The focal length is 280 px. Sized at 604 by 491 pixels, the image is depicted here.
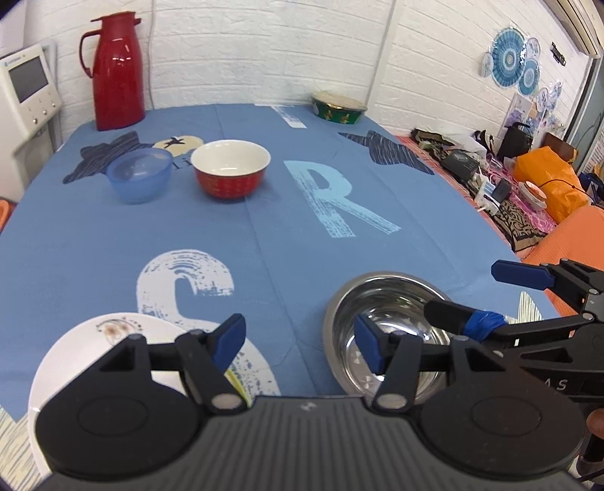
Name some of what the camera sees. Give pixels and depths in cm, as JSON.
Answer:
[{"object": "steel bowl", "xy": [384, 302], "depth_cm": 26.4}]

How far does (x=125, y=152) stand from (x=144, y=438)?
0.543 m

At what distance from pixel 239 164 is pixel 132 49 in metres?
0.445

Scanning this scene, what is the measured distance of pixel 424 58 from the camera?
2.445 feet

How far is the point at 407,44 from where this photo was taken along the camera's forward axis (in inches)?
27.29

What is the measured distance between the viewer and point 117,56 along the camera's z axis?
397 mm

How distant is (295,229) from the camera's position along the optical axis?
0.349 m

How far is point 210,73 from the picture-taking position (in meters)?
0.605

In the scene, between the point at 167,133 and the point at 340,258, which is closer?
the point at 340,258

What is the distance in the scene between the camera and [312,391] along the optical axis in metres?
0.212

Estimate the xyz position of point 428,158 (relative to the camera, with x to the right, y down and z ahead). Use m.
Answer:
(0.390, -0.309, 0.852)

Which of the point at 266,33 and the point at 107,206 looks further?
the point at 266,33

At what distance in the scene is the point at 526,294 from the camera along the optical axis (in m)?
0.352

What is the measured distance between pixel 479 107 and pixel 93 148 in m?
1.379

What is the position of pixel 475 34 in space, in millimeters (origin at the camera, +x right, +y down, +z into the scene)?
(627, -827, 695)

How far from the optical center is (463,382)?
62 millimetres

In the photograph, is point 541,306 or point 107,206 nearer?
point 107,206

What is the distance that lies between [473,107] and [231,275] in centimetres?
122.0
